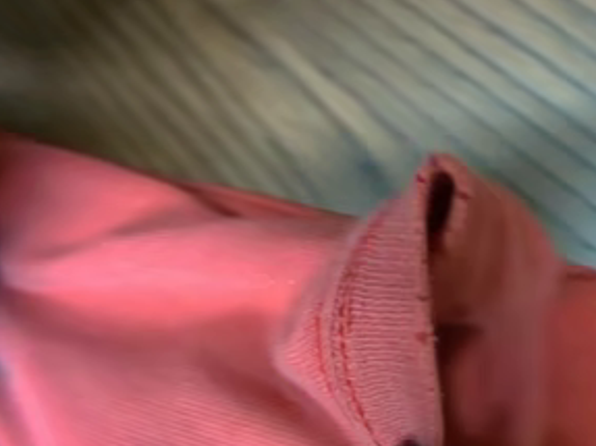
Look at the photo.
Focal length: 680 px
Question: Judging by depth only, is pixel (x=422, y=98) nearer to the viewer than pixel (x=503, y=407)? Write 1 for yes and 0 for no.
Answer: 0

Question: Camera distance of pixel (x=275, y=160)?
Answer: 16.9 cm

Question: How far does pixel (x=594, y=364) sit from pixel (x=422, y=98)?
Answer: 7.3 cm

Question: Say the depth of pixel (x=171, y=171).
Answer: 17.7 cm

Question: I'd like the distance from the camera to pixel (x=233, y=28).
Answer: 17.3 cm

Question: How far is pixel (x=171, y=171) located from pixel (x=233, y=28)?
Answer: 3.9 cm

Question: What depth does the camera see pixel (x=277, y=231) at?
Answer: 14.6 cm

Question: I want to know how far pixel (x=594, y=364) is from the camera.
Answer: 13.8 cm

